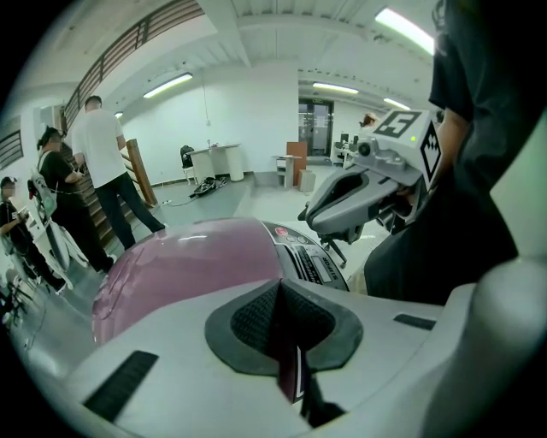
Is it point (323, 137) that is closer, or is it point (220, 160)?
point (220, 160)

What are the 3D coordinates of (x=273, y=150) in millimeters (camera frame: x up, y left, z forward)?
(1474, 58, 2673)

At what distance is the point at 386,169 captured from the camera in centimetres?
11.7

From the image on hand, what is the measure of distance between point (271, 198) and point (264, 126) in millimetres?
1553

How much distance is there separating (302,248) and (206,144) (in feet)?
10.858

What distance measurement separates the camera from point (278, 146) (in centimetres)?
262.4

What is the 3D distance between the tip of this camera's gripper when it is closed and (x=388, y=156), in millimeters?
173

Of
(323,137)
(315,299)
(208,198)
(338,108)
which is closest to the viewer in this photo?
(315,299)

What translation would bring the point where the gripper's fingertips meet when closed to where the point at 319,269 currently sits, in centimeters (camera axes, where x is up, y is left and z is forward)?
(-0.9, -4.2, 3.1)

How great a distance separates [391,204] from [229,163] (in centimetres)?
275.5

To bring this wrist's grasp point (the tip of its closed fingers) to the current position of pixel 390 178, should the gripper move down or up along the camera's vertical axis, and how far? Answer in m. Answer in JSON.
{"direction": "up", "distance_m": 0.097}

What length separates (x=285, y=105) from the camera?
2149mm

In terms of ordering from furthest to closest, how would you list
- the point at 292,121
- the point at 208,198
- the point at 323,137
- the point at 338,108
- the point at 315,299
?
1. the point at 323,137
2. the point at 338,108
3. the point at 292,121
4. the point at 208,198
5. the point at 315,299

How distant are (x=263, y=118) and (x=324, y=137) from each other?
3.406 meters

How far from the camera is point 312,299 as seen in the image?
0.076m

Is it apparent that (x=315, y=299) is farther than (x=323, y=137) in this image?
No

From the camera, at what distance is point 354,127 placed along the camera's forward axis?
3912 millimetres

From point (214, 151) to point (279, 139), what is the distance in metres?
1.485

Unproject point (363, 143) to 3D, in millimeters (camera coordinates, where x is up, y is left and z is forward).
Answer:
(96, -113, 135)

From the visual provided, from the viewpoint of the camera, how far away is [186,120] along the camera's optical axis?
2126mm

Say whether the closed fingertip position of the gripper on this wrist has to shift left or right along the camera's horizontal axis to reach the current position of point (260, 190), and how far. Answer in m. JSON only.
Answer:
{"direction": "left", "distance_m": 0.369}

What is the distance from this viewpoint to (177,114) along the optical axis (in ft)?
6.589

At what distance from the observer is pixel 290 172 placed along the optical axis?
263.1 cm

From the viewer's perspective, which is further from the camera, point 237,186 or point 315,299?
point 237,186

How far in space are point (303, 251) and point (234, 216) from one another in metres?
1.511

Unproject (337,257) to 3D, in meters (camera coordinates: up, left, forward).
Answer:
(-0.428, -0.648, 1.270)

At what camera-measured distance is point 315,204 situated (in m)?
0.152
